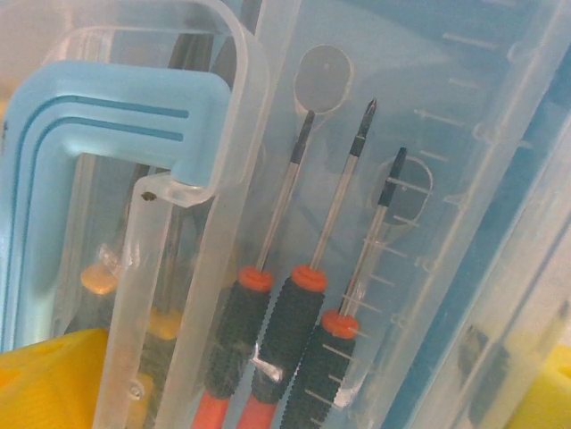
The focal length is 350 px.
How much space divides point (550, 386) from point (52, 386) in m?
0.10

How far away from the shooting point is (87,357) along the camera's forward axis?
8.3cm

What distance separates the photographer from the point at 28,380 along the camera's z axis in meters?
0.07

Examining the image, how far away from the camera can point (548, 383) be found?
65 millimetres

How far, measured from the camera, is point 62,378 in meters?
0.07

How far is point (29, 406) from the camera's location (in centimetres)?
6.5

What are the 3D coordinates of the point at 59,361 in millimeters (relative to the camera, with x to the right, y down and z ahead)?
(-47, 31, 74)

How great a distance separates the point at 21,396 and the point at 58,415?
1.3 cm

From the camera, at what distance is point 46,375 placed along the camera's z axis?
0.07 metres

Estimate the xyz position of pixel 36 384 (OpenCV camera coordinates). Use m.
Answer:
(-0.047, 0.032, 0.067)

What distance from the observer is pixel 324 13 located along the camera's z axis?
0.14 m

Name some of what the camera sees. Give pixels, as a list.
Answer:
- blue carry handle (89,116)

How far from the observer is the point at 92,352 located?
0.278 feet
